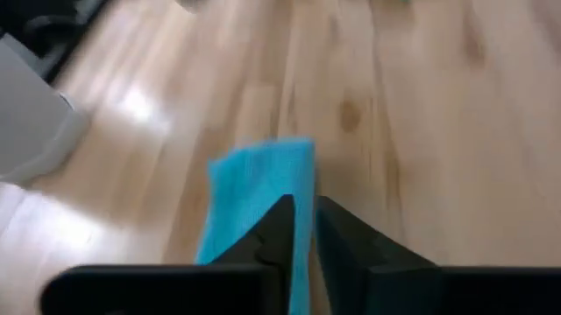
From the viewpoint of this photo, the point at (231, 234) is 0.21 metres away.
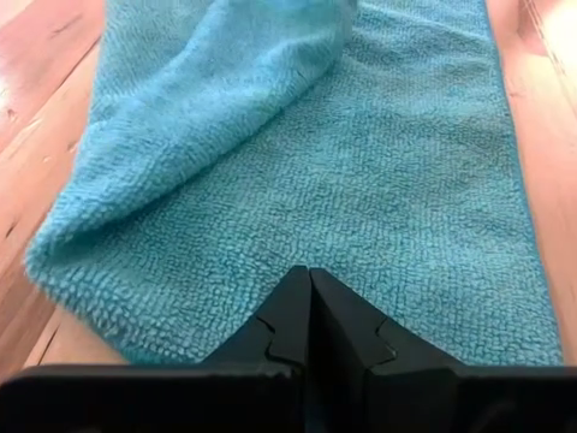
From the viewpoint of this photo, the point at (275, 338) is 0.07 metres away.
